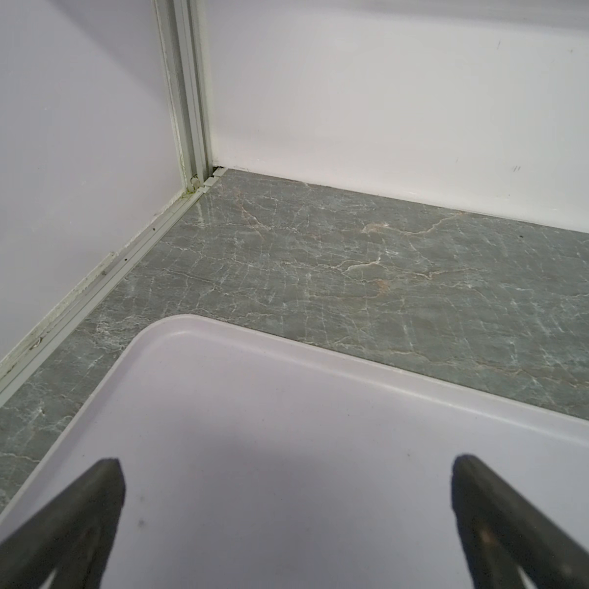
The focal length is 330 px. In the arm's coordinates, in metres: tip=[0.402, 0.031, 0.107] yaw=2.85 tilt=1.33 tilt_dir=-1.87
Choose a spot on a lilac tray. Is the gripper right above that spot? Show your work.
Lilac tray: pixel (312, 403)
Going straight down, the gripper lands at: (271, 566)
Offset right in the picture ≈ 0.025 m
Offset up in the picture ≈ 0.076 m
Picture right, in the arm's axes = (cos(yaw), sin(yaw)) = (cos(2.85), sin(2.85)) = (-0.958, 0.287)
Picture up, in the arm's axes = (-sin(yaw), cos(yaw)) = (-0.287, -0.958)
Move = offset right × picture right + offset up × picture up = 0.025 × (-0.958, 0.287) + 0.076 × (-0.287, -0.958) = (-0.046, -0.066) m
New position = tip + move = (0.402, 0.031) + (-0.046, -0.066) = (0.356, -0.035) m
Length of the move = √((-0.046)² + (-0.066)²) = 0.080 m
Lined up (within 0.02 m)? 0.080 ≥ 0.02, so no
